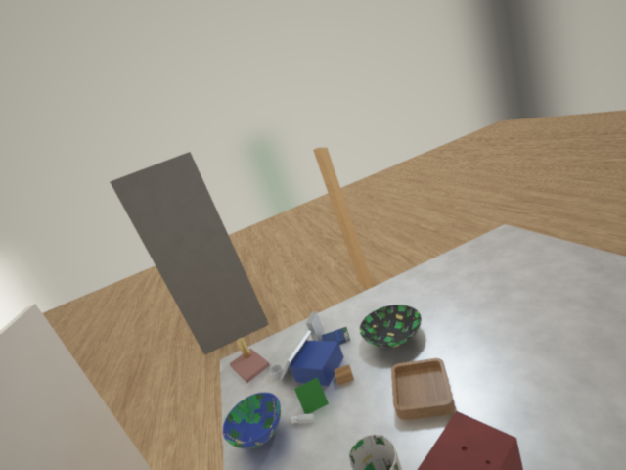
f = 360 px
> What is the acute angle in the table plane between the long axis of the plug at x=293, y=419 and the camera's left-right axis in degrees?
~12°
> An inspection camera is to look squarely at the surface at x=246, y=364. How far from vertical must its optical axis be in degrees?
~0°
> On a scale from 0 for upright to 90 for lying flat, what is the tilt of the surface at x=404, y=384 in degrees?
~90°
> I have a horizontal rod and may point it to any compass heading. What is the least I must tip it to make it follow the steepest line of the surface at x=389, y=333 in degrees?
~1°
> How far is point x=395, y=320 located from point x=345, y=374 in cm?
~21 cm
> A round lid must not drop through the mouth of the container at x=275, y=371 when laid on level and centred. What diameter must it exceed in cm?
~3 cm
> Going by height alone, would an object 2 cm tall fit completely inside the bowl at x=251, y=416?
Yes
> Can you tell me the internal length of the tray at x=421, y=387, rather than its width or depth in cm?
~10 cm
